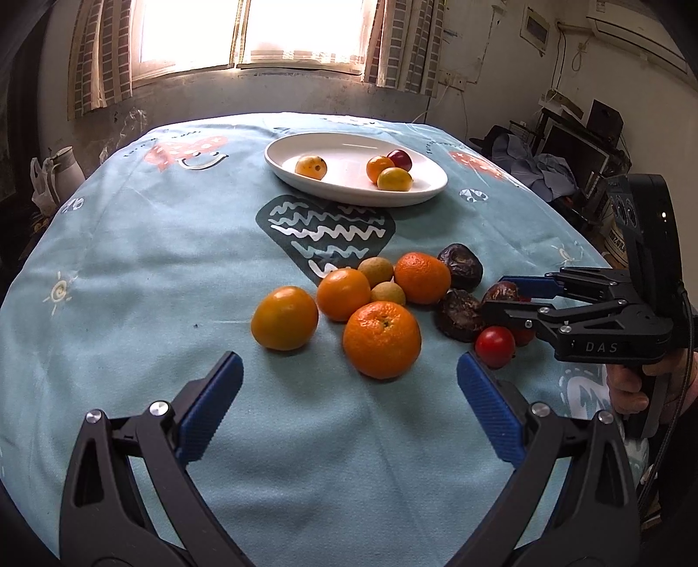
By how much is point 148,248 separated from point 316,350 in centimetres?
18.1

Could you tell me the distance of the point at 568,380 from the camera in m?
0.156

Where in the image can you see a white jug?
[65,168]

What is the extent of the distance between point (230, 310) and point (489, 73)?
5.408 feet

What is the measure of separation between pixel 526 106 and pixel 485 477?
72.33 inches

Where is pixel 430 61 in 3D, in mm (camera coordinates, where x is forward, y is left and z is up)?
(814, -340, 898)

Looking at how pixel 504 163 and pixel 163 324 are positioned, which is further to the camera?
pixel 504 163

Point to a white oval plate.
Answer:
[305,152]

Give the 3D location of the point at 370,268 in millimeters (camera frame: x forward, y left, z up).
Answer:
(200, -16, 6)

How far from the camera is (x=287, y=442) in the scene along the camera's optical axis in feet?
0.391

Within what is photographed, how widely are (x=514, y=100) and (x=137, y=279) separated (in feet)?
5.945

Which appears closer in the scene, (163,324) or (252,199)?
(163,324)

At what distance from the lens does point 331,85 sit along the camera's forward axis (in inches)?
37.49

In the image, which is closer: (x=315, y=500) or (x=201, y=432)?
(x=201, y=432)

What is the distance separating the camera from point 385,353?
137 mm

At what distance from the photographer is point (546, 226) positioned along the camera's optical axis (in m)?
0.352

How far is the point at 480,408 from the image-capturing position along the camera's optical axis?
0.285 feet

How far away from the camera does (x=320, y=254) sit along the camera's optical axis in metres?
0.231

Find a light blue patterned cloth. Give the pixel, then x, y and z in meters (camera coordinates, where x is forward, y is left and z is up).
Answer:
[152, 261], at (0.186, 0.169, 0.013)

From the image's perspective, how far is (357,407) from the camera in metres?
0.141
